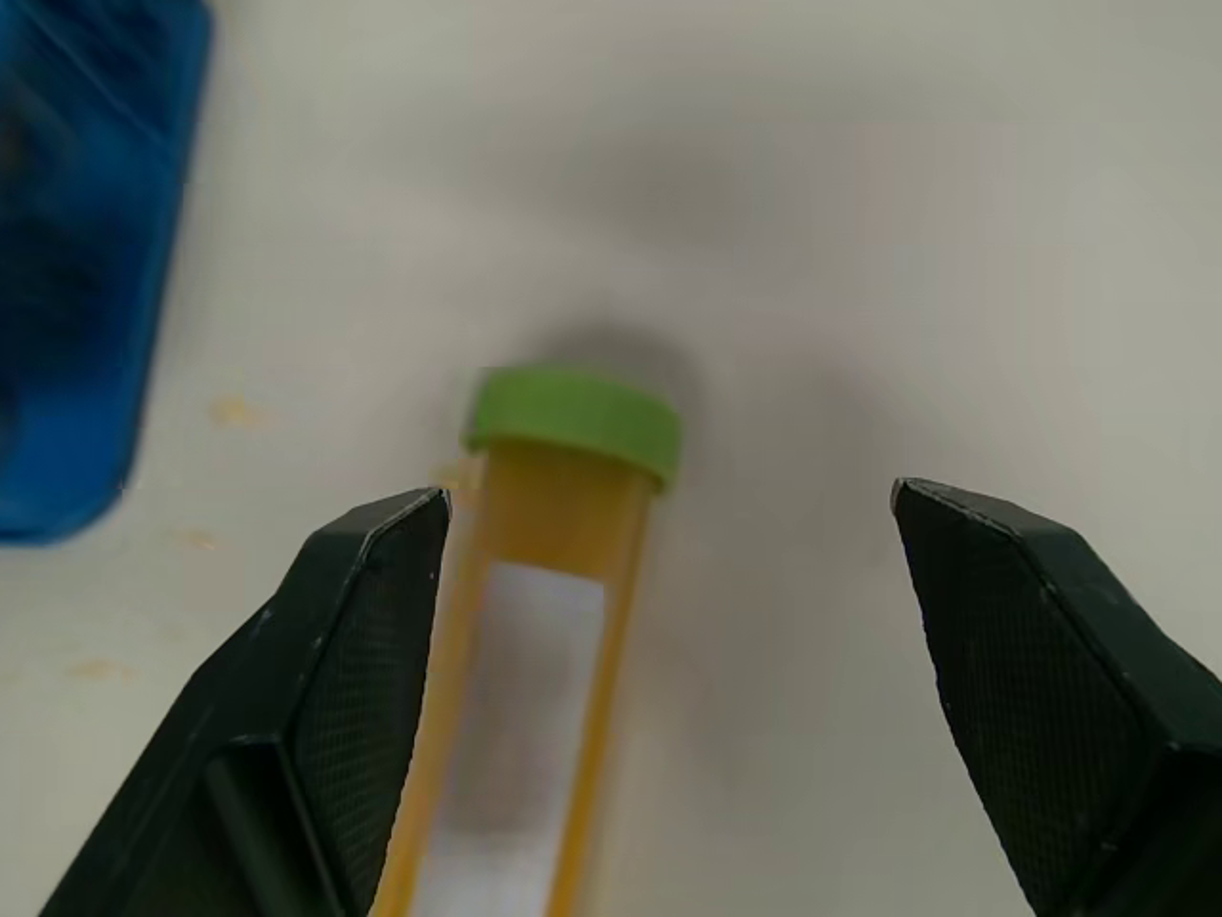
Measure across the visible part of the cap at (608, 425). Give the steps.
Actual span ≈ 3.5 cm
Opposite edges: (476, 399), (680, 440)
Span in pixels = √((680 - 476)² + (440 - 399)²) = 208 px
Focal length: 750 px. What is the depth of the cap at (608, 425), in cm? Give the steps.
Depth = focal length × actual span / span in pixels = 750 × 3.5 / 208 = 12.6 cm
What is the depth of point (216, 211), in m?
0.163
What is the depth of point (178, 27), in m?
0.158
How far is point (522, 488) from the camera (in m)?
0.123
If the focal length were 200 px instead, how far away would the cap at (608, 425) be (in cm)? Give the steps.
Depth = focal length × actual span / span in pixels = 200 × 3.5 / 208 = 3.4 cm
